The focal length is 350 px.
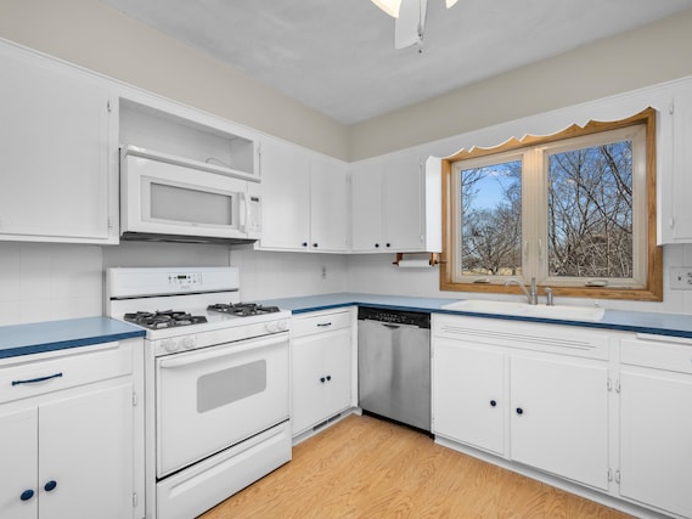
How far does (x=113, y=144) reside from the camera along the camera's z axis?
188 centimetres

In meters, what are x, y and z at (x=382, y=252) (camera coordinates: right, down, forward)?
(0.33, -0.06, 3.09)

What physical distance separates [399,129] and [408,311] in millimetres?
1757

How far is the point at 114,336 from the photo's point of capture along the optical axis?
1.56 m

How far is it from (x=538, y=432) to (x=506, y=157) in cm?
198

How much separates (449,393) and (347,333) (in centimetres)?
88

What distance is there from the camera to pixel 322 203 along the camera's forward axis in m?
3.10

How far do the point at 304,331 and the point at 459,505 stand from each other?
1.35 meters

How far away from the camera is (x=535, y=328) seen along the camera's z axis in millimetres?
1981

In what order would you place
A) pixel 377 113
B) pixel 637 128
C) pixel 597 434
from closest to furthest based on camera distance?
1. pixel 597 434
2. pixel 637 128
3. pixel 377 113

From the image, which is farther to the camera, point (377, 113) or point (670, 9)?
point (377, 113)

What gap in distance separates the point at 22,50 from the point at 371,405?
2951 mm

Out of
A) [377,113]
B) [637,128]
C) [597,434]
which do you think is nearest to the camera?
[597,434]

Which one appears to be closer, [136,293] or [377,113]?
[136,293]

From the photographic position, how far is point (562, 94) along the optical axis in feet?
7.78

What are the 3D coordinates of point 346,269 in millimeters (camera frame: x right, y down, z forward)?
(3, 104, 3727)

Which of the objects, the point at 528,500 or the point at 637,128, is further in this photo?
the point at 637,128

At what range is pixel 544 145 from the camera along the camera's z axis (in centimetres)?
258

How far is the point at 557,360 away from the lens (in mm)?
1917

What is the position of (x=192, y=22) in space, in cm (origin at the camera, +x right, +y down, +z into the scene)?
(-92, -143, 212)

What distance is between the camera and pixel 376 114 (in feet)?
11.1

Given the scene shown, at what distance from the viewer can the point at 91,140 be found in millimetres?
1806

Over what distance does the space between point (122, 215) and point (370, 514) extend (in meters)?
2.05
